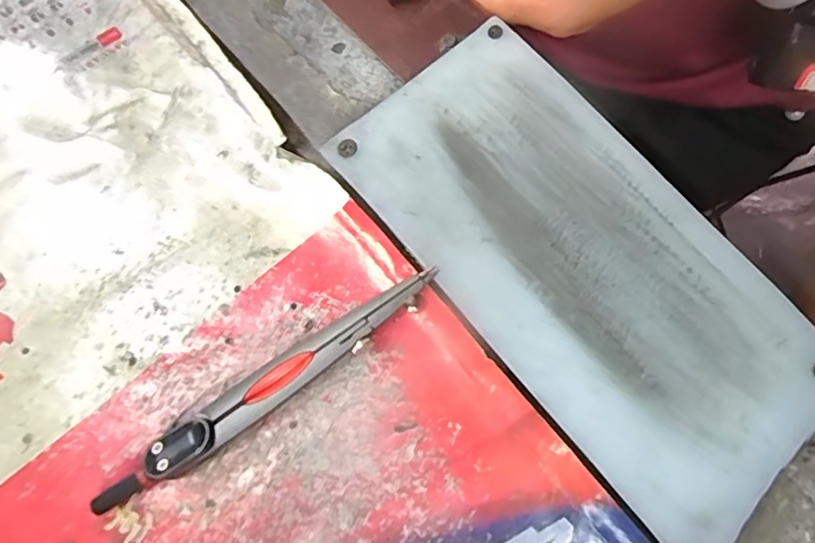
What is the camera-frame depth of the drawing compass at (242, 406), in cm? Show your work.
Edges: (94, 514), (433, 268)
Real size across the line of sight ≈ 14.7 cm
Size in the image = √((433 - 94)² + (514 - 268)²) = 419 px
Focal length ≈ 560 px
Depth = focal length × real size / size in the image = 560 × 14.7 / 419 = 19.6 cm
